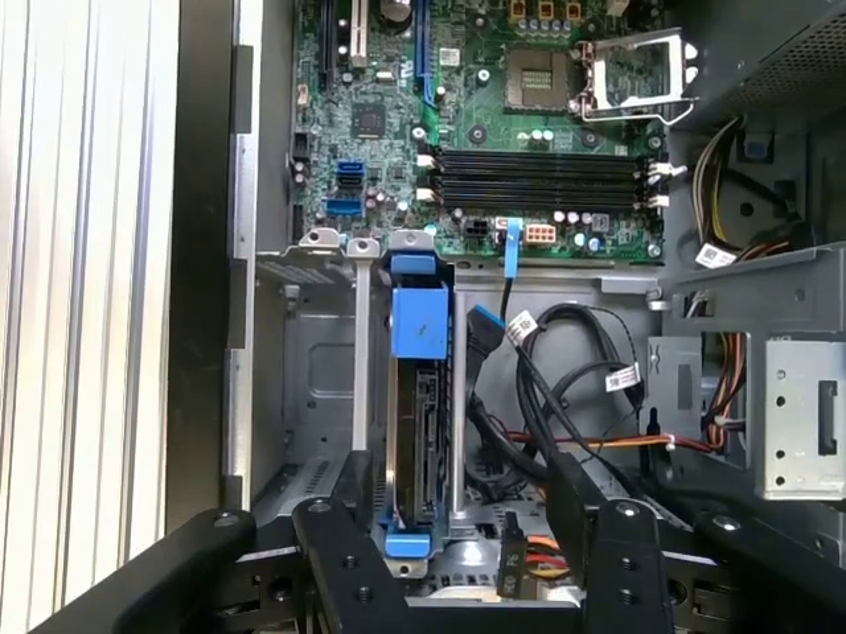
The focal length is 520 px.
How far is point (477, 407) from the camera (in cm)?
25.5
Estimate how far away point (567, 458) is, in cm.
14.1
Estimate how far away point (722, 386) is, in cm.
33.1
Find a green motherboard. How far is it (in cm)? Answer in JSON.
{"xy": [497, 89], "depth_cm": 34.3}
